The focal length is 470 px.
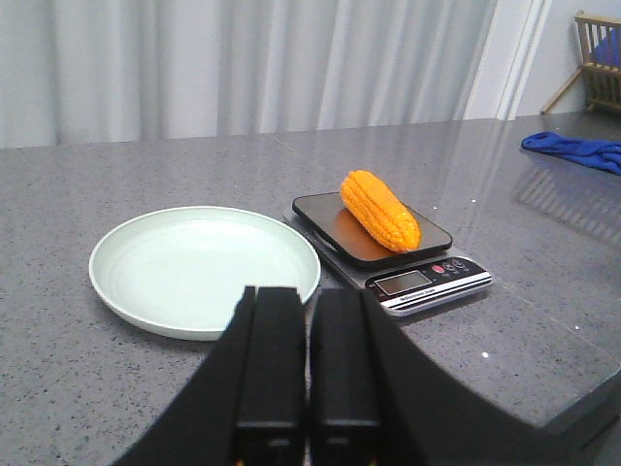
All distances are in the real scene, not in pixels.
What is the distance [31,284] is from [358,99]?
0.678m

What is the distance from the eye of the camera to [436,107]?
1069 mm

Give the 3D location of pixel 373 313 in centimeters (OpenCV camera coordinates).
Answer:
(1.3, 2.1, 10.0)

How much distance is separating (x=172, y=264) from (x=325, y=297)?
14.30 inches

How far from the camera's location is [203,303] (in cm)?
40.1

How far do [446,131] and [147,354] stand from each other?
83.5 cm

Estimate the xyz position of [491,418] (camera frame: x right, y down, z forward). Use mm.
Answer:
(25, 29, 66)

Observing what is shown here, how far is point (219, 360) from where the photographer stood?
0.083 m

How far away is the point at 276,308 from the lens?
0.338 feet

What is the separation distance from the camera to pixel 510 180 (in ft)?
2.608

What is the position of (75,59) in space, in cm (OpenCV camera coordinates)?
(-31.1, -20.0, 63.2)

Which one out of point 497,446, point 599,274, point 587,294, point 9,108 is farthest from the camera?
point 9,108

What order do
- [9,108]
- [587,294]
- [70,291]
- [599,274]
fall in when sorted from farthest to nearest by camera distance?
[9,108] → [599,274] → [587,294] → [70,291]

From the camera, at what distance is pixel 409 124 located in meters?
1.035

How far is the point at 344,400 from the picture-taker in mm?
80

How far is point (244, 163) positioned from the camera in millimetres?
714

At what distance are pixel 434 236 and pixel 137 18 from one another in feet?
1.646

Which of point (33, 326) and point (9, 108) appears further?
point (9, 108)

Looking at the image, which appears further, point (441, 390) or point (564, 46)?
point (564, 46)

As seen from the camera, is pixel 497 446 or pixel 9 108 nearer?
pixel 497 446

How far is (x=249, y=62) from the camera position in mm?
767

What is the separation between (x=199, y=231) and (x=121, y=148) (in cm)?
29.1

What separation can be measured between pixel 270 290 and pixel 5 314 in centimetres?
34.8
